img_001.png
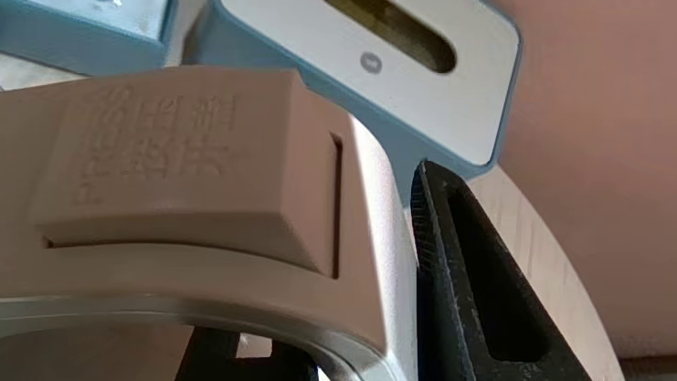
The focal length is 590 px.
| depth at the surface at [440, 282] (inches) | 3.6 |
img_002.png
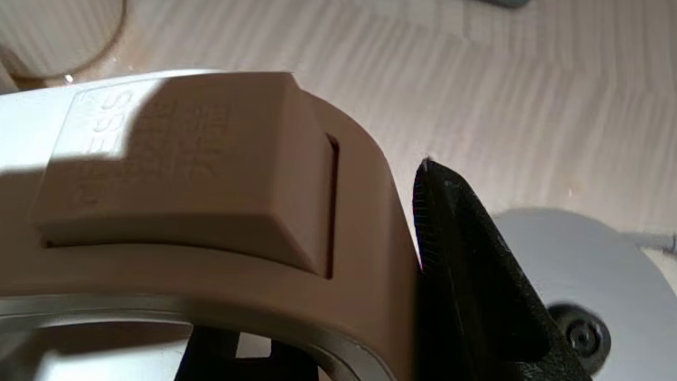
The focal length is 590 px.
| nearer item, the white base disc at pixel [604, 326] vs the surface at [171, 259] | surface at [171, 259] |
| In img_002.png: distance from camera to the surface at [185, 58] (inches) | 13.2 |
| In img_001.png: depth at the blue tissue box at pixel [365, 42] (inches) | 11.8 |
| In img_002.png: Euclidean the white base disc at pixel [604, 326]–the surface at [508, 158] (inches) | 4.0 |
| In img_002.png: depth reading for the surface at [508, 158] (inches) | 13.3 |
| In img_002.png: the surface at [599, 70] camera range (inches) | 14.5 |
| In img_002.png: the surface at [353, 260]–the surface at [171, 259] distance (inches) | 0.9 |
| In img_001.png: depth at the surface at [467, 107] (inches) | 12.4 |
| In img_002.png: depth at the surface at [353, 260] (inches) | 3.1 |
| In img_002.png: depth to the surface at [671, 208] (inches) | 13.5 |
